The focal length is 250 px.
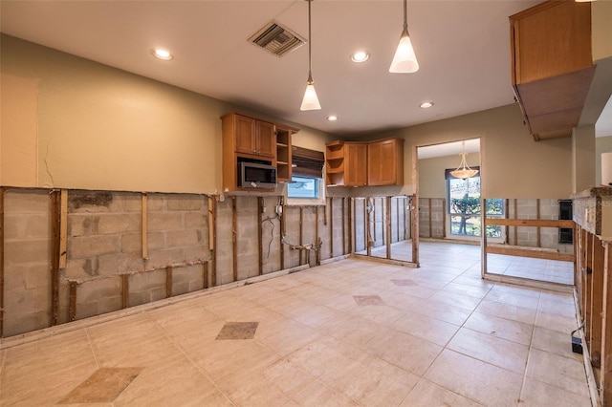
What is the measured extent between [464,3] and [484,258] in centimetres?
350

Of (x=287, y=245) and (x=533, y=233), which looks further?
(x=533, y=233)

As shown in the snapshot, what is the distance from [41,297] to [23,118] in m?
1.61

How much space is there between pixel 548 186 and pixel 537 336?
2.32 metres

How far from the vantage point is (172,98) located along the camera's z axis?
313 centimetres

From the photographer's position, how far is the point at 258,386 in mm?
1639

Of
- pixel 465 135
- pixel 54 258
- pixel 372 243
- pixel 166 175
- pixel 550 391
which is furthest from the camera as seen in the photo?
pixel 372 243

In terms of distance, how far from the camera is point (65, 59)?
2428mm

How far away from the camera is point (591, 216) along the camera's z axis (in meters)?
1.40

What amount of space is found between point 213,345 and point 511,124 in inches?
188

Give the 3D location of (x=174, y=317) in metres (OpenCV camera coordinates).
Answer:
(-1.38, 1.20, 2.65)

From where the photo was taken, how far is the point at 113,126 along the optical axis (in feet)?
8.84

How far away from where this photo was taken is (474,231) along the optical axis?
24.6 feet

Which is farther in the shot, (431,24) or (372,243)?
(372,243)

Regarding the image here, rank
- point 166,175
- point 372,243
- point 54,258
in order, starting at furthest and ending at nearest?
point 372,243, point 166,175, point 54,258

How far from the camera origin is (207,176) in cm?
342

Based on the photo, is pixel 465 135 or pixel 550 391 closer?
pixel 550 391

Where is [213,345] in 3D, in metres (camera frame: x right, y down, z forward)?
(-0.78, 1.19, 2.12)

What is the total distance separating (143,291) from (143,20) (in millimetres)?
2687

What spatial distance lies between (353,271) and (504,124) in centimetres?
328

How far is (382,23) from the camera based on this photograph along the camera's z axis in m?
2.05

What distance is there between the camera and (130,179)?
281 cm

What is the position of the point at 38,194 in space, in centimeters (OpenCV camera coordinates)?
(-245, -8, 231)
